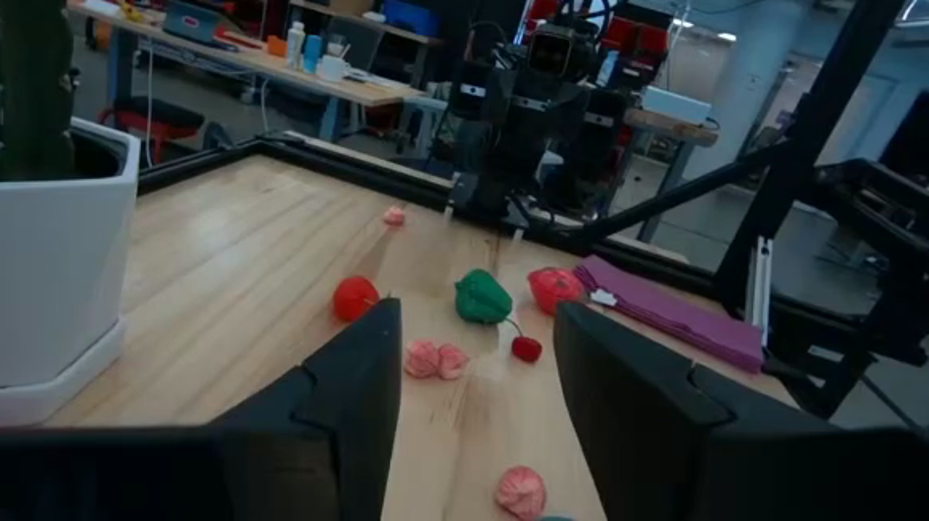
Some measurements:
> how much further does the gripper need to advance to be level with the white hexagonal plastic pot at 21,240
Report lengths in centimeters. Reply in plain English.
Roughly 12.0 centimeters ahead of the tips.
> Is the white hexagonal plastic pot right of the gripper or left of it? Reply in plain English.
I'd say left.
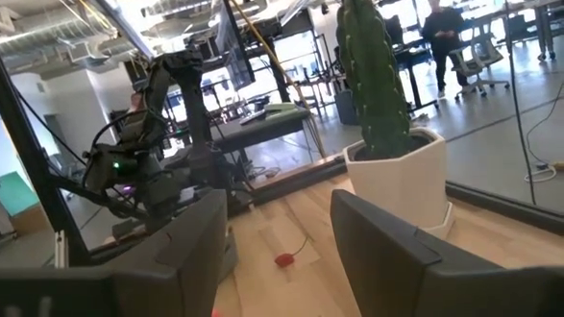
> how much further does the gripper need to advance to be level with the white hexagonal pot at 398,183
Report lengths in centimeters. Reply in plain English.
Roughly 26.6 centimeters ahead of the tips.
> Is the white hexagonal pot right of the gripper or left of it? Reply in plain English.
I'd say right.
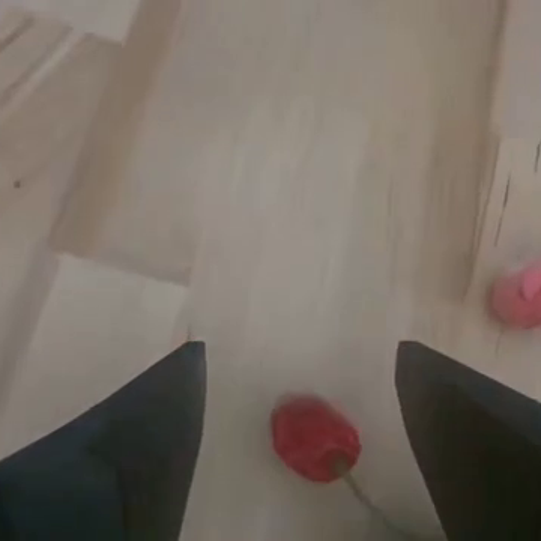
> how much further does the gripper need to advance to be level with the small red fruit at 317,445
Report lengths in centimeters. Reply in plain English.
Roughly 1.5 centimeters ahead of the tips.
